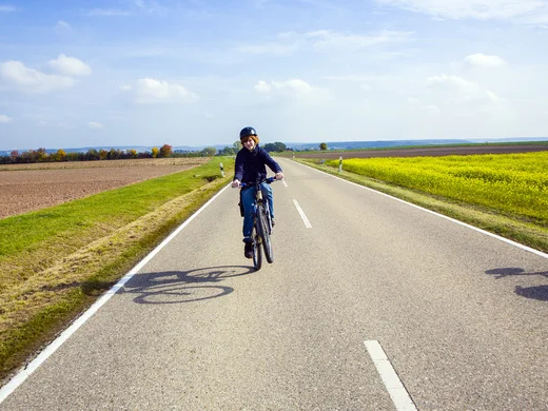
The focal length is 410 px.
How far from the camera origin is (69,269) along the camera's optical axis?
6745 millimetres

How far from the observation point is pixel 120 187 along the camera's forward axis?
79.7 feet

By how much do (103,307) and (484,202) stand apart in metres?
12.4

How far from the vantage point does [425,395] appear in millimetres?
2973

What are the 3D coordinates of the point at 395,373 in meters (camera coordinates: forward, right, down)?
(3.25, 0.95, 1.32)

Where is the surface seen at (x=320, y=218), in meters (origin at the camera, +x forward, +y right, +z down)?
(10.64, 1.20, 0.34)

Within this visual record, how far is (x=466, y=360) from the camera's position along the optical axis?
3431 mm

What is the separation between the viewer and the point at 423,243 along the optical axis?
302 inches

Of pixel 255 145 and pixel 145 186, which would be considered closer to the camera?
pixel 255 145

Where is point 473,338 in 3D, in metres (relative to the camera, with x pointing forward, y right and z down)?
(3.84, 1.83, 1.22)

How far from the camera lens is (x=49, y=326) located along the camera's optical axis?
4493mm

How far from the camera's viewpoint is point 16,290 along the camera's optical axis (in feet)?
19.3

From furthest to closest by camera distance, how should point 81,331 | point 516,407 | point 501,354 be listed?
1. point 81,331
2. point 501,354
3. point 516,407

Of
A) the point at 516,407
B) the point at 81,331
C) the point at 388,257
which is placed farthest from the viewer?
the point at 388,257

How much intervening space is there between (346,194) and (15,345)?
13082mm

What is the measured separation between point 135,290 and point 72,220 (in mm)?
6915

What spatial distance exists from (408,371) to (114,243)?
6807 mm

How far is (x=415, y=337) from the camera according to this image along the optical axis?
387cm

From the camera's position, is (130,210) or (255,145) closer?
(255,145)

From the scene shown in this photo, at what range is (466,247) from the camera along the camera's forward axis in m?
7.37

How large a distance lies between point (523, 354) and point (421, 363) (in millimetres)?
893

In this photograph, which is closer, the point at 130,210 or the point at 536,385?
the point at 536,385

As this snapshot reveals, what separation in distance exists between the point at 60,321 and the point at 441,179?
63.3 feet
